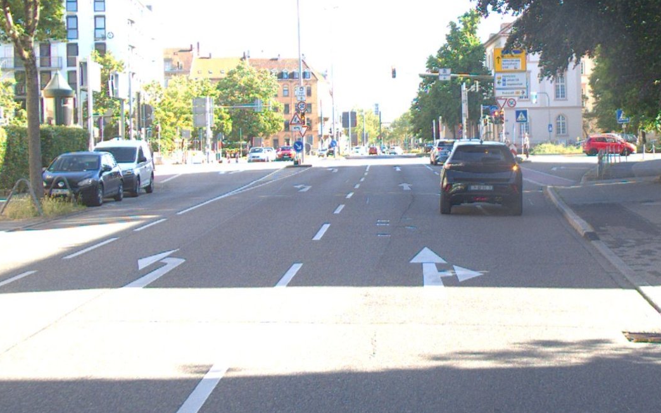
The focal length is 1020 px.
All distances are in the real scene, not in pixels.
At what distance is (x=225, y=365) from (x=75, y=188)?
2208cm

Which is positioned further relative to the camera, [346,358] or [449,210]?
[449,210]

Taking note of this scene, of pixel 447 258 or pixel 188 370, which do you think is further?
pixel 447 258

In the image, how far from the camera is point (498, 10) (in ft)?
102

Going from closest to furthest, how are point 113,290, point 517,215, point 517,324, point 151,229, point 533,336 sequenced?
point 533,336 < point 517,324 < point 113,290 < point 151,229 < point 517,215

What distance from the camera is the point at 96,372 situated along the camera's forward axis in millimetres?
7091

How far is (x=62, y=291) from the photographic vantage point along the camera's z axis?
11.4 metres

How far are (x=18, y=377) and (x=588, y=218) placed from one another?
43.3ft

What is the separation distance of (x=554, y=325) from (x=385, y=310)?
163cm

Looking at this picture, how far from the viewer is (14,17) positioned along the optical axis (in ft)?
81.9

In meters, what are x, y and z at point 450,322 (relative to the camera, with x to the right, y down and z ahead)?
(1.05, 0.97, 8.99)

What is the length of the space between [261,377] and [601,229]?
11127 millimetres

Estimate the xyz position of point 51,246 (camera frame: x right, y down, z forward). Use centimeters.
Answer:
(-450, 61, 1709)

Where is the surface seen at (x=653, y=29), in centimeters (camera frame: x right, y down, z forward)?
(947, -496, 2921)

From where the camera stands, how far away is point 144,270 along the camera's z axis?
42.3 ft

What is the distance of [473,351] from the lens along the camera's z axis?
7.73 meters

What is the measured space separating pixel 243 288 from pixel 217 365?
3.80 meters

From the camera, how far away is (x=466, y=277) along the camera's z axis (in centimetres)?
1181

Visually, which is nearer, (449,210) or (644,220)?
(644,220)

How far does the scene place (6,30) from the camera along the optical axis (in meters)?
28.9

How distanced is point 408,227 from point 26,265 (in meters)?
6.76

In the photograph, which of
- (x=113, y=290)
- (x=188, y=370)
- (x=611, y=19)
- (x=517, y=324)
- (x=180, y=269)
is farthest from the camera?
(x=611, y=19)

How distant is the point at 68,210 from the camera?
26.3 m
